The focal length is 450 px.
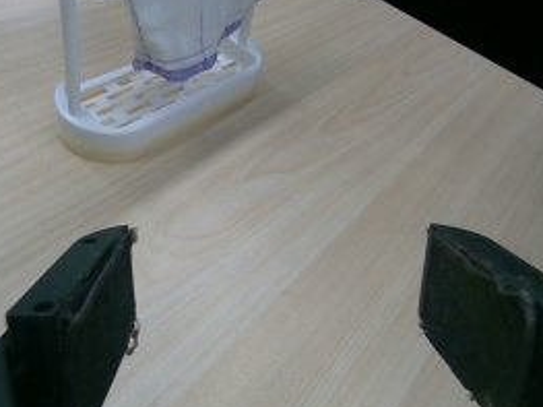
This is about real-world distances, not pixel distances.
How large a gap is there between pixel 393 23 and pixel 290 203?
0.321 m

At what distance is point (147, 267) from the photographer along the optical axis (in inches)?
9.17

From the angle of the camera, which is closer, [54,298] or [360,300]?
[54,298]

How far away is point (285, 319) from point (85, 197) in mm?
133

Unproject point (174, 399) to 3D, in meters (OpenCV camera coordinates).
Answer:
(-0.043, 0.087, 0.193)

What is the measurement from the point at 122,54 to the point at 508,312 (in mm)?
345

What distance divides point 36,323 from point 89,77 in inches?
11.74

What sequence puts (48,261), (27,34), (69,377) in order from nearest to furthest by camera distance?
(69,377) < (48,261) < (27,34)

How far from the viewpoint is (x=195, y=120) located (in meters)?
0.310

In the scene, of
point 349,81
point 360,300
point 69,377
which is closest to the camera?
point 69,377

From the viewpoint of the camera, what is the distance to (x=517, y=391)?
7.1cm

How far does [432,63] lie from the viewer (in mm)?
473

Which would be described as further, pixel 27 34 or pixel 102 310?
pixel 27 34

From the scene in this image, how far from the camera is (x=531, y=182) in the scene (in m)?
0.377

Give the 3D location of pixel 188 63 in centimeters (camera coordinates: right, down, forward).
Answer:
(-4.7, -7.9, 25.2)

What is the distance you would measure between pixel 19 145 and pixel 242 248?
0.492 ft

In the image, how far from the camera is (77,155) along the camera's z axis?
27.1cm

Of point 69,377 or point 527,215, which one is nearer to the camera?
point 69,377

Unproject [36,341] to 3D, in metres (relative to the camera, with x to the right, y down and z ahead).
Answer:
(-0.035, 0.020, 0.063)

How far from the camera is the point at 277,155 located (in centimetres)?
31.8

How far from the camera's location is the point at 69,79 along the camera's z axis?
0.784 ft

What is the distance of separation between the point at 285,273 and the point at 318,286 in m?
0.020

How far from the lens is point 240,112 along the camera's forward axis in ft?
1.115
